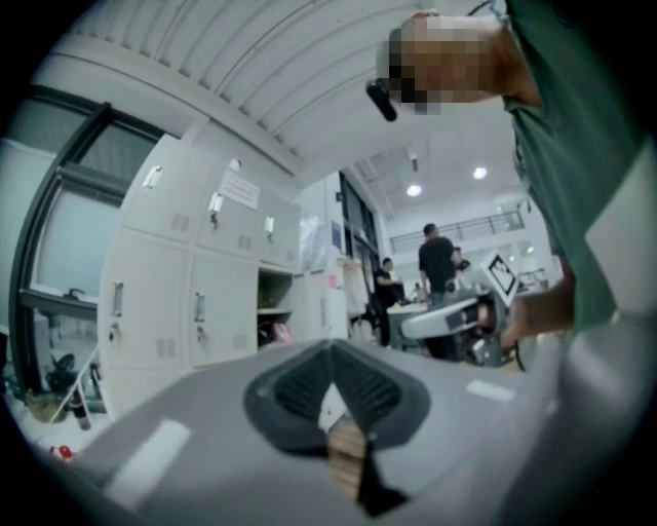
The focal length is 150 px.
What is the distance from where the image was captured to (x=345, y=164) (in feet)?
4.868

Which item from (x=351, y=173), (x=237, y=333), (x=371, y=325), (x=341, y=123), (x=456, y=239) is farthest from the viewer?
(x=456, y=239)

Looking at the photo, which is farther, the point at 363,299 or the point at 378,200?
the point at 378,200

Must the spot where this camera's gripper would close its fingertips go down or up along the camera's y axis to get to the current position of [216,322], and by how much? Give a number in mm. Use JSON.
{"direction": "down", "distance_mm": 159}

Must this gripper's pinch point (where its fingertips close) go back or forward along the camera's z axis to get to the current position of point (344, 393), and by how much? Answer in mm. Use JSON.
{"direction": "back", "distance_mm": 27}

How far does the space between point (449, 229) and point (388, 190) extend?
2772mm

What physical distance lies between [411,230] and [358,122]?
541.3 cm

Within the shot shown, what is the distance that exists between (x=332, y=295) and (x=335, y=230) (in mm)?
1435

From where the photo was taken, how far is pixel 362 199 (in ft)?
16.289

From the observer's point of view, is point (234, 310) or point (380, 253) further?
point (380, 253)

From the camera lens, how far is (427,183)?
4991mm

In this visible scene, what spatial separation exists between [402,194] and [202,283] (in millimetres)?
6623

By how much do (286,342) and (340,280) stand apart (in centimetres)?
89.5

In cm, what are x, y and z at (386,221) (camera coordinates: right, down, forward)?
(243.2, -188.8, 628.5)

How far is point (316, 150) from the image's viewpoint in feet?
5.016

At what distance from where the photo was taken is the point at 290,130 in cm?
127.2

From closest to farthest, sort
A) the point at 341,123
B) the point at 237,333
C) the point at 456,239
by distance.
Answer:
the point at 237,333 → the point at 341,123 → the point at 456,239

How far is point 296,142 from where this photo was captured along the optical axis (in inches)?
55.77

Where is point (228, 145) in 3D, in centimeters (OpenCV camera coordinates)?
(-87.7, -104.1, 99.6)

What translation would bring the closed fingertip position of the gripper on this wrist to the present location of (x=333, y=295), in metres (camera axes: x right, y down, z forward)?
(0.016, 0.165, 0.996)

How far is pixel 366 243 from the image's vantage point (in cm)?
427.6

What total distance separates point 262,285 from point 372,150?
157.4 centimetres

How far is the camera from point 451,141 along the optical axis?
3.035 metres

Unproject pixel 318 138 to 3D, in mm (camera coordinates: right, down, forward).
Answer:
(-119, -1369, 1386)

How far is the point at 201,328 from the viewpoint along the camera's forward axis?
0.430 m

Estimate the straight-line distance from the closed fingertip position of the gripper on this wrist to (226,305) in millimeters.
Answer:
598
